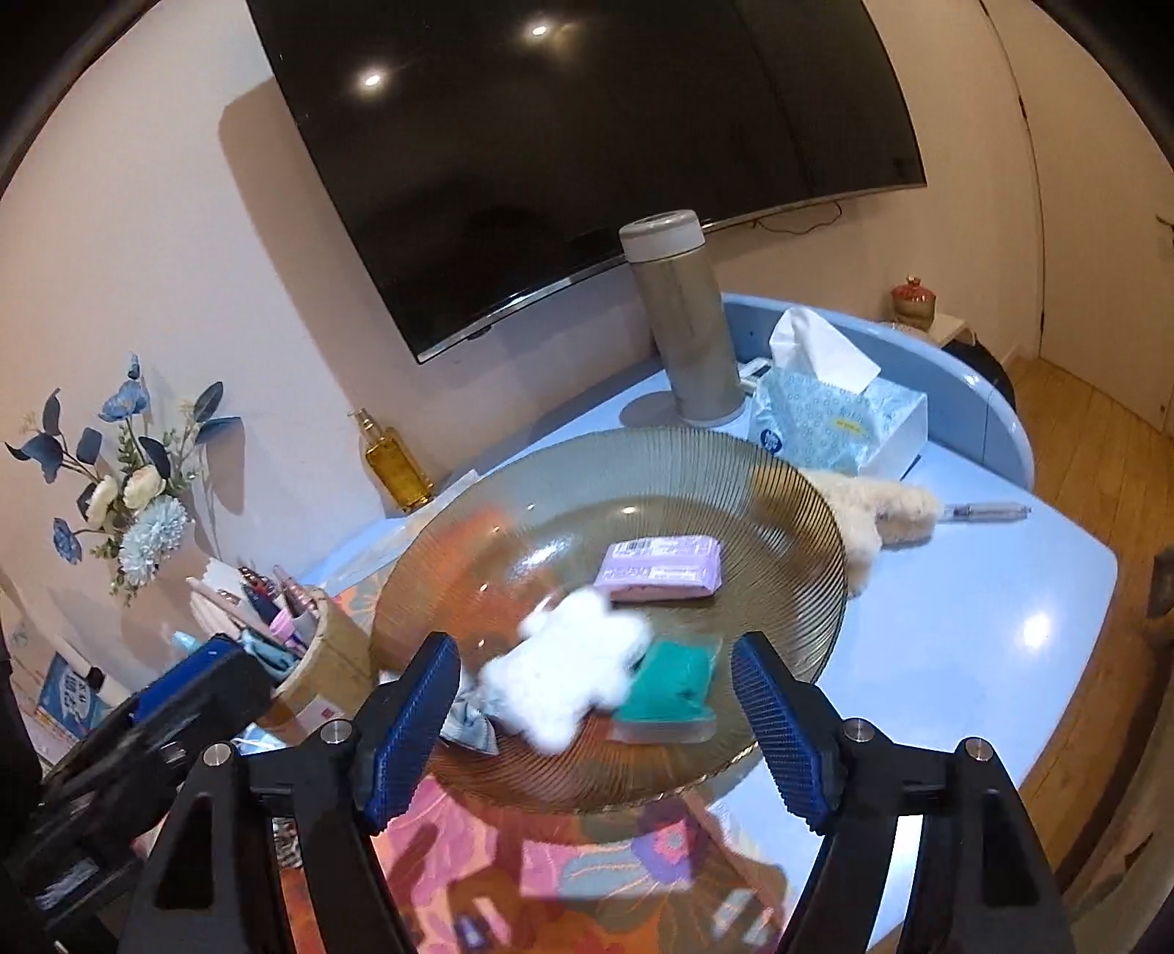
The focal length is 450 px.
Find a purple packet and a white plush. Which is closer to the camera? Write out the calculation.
Purple packet: pixel (660, 567), depth ≈ 29.1 cm
White plush: pixel (565, 670), depth ≈ 24.3 cm
Depths: 24.3 < 29.1
Closer to the camera: white plush
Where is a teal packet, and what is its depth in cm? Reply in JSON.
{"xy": [668, 687], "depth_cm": 21.5}
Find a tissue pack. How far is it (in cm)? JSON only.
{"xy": [836, 419], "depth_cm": 29.0}
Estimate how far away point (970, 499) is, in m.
0.257
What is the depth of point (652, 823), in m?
0.190
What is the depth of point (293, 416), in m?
0.424
